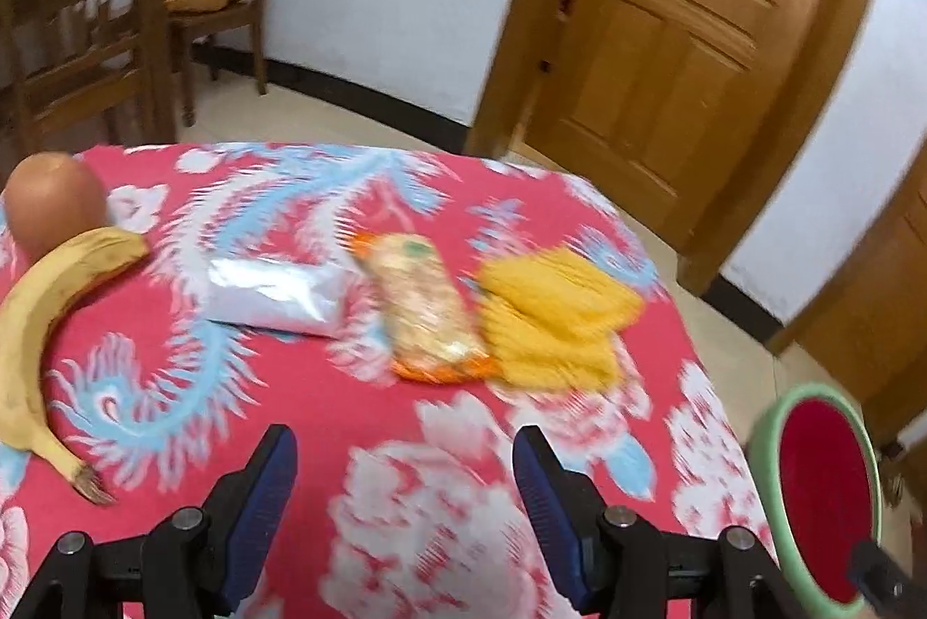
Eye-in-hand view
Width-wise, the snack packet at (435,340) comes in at 0.042 m.
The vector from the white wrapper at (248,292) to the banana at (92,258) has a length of 0.099 m.
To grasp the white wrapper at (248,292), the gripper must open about 0.034 m.
